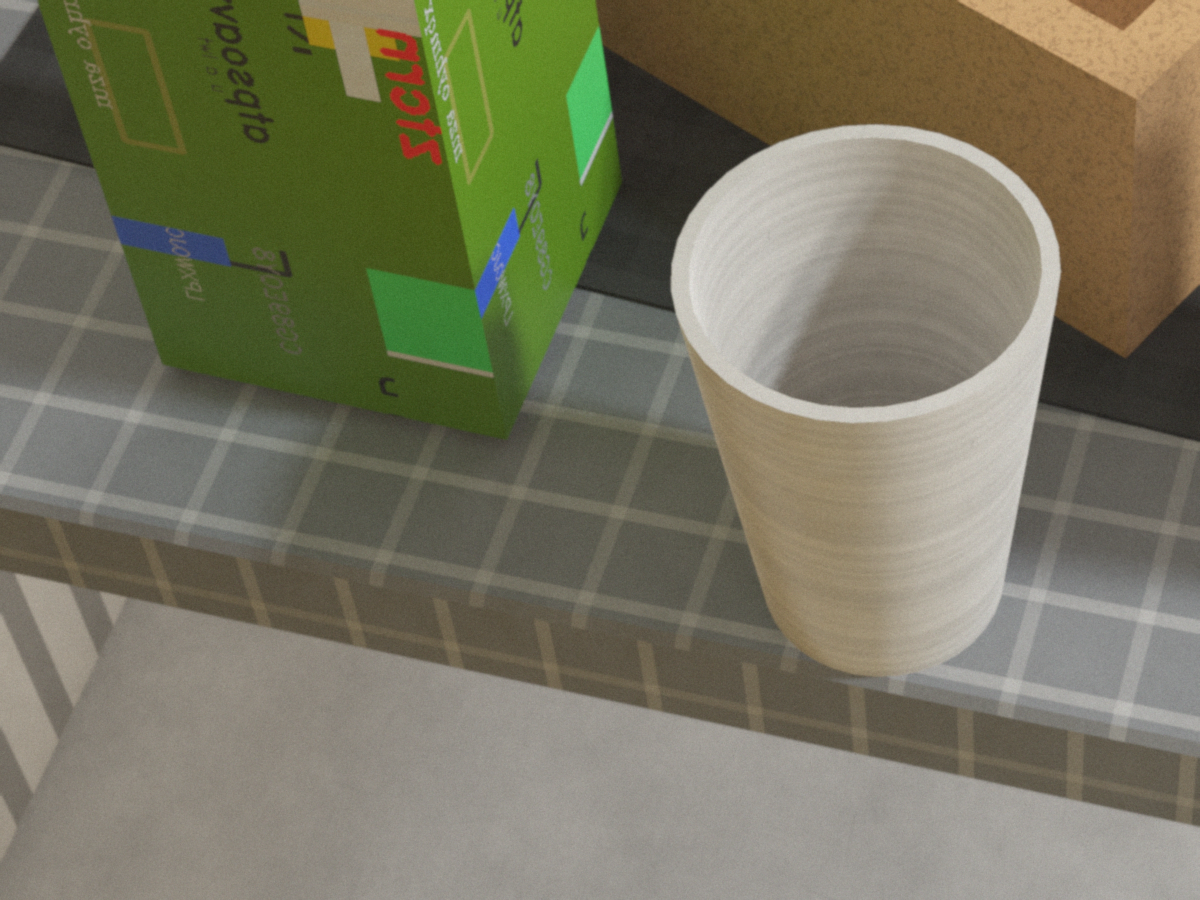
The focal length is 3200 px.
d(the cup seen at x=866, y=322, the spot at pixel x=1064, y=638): 0.071 m
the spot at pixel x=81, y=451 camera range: 0.651 m
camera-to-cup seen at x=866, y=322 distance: 0.589 m
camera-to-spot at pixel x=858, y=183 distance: 0.565 m
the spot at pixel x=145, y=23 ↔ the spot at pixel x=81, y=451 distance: 0.114 m
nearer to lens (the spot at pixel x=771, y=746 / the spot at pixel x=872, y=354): the spot at pixel x=872, y=354
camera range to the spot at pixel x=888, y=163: 0.560 m
